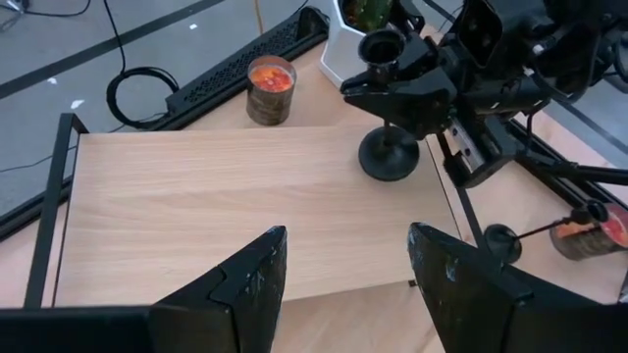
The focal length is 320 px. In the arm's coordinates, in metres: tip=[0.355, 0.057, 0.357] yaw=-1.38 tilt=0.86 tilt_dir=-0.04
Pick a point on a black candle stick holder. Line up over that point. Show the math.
Black candle stick holder: at (386, 147)
Where the gripper would land: (270, 305)
Gap right in the image ≈ 0.119 m
Gap up in the image ≈ 0.171 m
Image right, in the arm's axes = (cos(yaw), sin(yaw)) = (cos(-1.38), sin(-1.38)) = (0.190, -0.982)
Image up, in the arm's axes = (-sin(yaw), cos(yaw)) = (0.982, 0.190)
Move = gap right · image right + gap up · image up = 0.119 · (0.190, -0.982) + 0.171 · (0.982, 0.190) = (0.191, -0.084) m
Target = tip + move = (0.355, 0.057) + (0.191, -0.084) = (0.546, -0.027) m
Length of the move = √(0.191² + (-0.084)²) = 0.209 m
Lined up before moving (within 0.02 m)? 0.209 ≥ 0.02, so no
